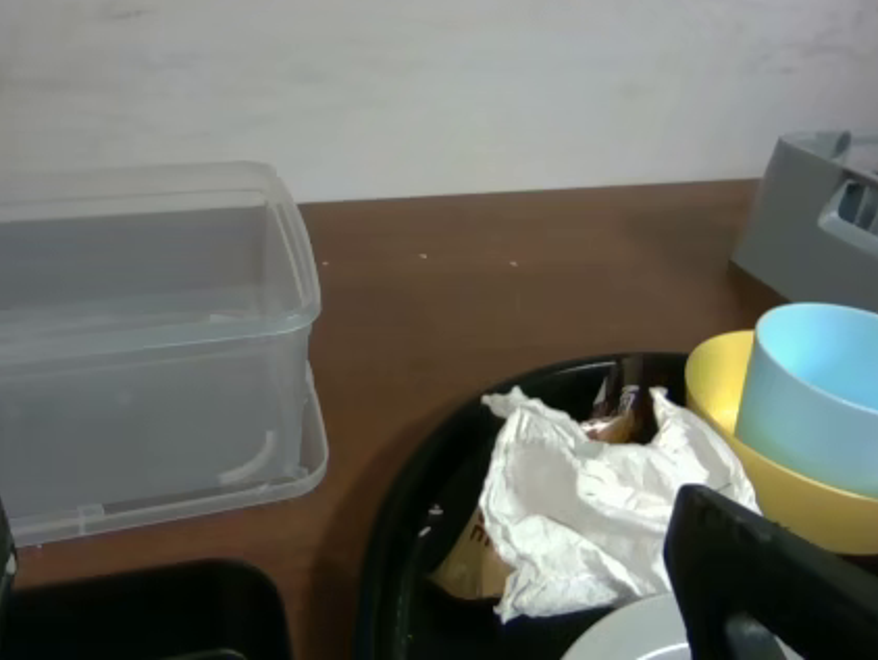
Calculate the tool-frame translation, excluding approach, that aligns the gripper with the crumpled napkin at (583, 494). right 9.3 centimetres, down 11.5 centimetres
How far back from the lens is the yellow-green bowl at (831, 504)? 27.0 centimetres
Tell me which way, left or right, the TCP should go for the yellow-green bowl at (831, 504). right
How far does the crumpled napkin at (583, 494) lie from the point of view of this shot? 26.1 centimetres
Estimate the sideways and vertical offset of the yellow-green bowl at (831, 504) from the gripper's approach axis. right 19.7 centimetres, down 12.6 centimetres
